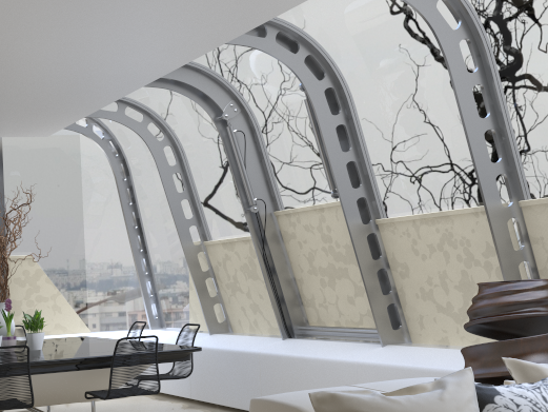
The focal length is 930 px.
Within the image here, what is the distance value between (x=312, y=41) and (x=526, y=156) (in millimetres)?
2012

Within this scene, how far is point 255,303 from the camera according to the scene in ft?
31.2

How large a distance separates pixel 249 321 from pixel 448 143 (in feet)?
12.6

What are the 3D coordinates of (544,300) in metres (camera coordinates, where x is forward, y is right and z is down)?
(5.02, 1.45, 0.51)

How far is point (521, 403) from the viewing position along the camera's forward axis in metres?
3.21

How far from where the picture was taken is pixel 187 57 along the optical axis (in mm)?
6731

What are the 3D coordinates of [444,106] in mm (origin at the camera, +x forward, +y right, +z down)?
(6537, 1174, -677)

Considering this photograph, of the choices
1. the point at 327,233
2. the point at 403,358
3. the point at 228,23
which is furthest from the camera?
the point at 327,233

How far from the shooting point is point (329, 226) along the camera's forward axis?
798cm

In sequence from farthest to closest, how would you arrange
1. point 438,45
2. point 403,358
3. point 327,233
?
1. point 327,233
2. point 403,358
3. point 438,45

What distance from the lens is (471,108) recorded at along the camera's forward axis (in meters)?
6.02

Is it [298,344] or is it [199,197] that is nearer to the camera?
[298,344]

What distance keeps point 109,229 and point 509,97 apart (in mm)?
6558

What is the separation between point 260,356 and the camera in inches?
338

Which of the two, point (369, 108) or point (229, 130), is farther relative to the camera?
point (229, 130)

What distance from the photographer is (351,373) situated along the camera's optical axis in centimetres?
733

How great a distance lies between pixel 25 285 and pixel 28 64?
5.10m

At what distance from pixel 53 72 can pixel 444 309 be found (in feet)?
11.2

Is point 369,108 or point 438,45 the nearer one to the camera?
point 438,45

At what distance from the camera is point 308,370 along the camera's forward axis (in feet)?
25.8

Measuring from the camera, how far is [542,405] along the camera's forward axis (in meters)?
3.21

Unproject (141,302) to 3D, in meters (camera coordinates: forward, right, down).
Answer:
(11.78, -1.69, 1.23)

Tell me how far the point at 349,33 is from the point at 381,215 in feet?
4.77
